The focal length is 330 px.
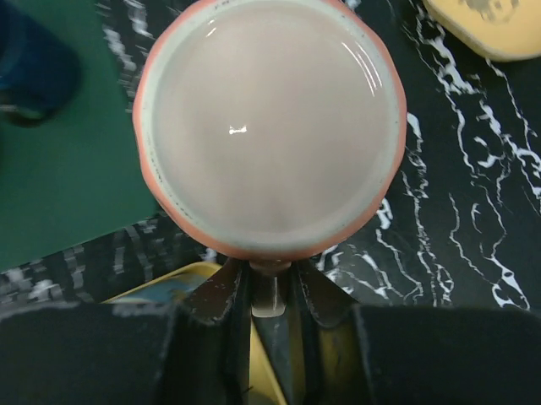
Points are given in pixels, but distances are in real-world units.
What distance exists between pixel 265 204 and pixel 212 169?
0.66 inches

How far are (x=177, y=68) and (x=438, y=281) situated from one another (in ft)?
1.01

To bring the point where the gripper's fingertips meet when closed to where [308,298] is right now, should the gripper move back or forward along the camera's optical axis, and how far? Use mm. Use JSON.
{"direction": "back", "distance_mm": 65}

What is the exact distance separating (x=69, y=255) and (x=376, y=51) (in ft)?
1.23

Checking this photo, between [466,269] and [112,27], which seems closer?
[466,269]

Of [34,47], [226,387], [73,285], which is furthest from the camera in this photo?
[73,285]

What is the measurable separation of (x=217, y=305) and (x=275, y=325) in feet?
0.86

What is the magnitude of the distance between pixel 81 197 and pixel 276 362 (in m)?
0.27

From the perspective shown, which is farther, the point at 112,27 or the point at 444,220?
the point at 112,27

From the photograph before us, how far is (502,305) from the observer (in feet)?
0.99

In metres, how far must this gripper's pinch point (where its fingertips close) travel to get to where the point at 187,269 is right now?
0.20

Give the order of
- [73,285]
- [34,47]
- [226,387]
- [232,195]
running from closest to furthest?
[226,387]
[232,195]
[34,47]
[73,285]

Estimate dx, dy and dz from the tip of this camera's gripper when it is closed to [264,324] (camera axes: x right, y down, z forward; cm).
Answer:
(-0.8, 9.8, 17.7)

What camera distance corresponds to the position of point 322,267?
1.059 feet

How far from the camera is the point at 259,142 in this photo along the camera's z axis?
0.09 meters

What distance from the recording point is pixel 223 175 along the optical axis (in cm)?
8.7

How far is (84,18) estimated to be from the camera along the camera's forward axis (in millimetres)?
364

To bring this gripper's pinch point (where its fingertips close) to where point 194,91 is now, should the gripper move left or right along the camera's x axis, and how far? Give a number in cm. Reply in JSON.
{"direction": "left", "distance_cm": 1.8}

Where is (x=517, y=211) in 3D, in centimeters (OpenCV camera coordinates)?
(22.8, 0.5, 30.6)

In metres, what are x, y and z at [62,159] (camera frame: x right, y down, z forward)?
(-0.231, -0.051, 0.358)

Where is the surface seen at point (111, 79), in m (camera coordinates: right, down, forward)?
(-0.177, -0.138, 0.357)

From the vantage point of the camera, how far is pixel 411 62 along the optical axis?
1.062 ft

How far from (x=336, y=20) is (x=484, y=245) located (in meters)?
0.30

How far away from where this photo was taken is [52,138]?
36.0 centimetres

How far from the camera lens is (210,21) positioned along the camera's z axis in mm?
81

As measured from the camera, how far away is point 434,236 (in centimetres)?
31.3

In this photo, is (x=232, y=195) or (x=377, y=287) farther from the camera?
(x=377, y=287)
